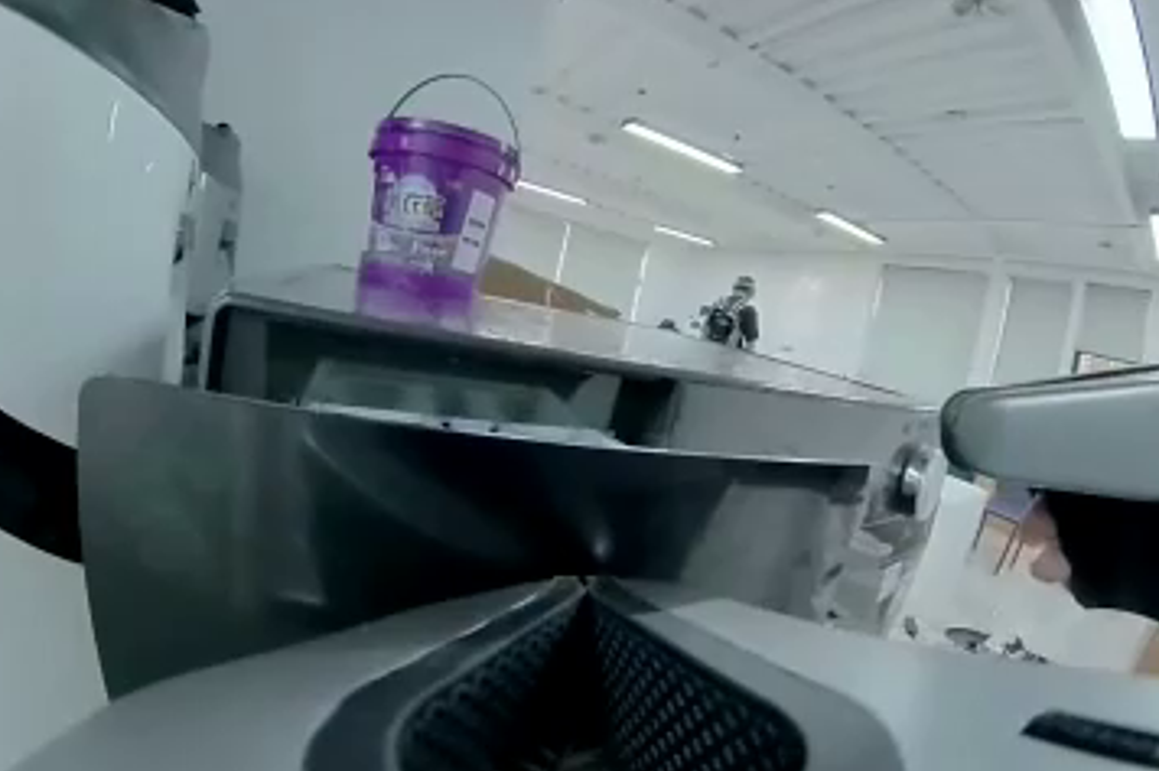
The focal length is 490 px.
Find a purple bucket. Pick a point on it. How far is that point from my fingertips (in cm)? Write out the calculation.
Where the fingertips would meet: at (605, 554), depth ≈ 11.0 cm
Purple bucket: at (441, 180), depth ≈ 46.6 cm
Forward = object depth - fingertip depth = 46.6 - 11.0 = 35.6 cm
Right of the fingertips ≈ -13.7 cm
Down from the fingertips ≈ -20.1 cm
Straight-line distance = √(forward² + right² + down²) = √(35.6² + (-13.7)² + (-20.1)²) = 43.1 cm
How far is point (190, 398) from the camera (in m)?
0.092
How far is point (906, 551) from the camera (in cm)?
37.5
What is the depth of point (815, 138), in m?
3.406
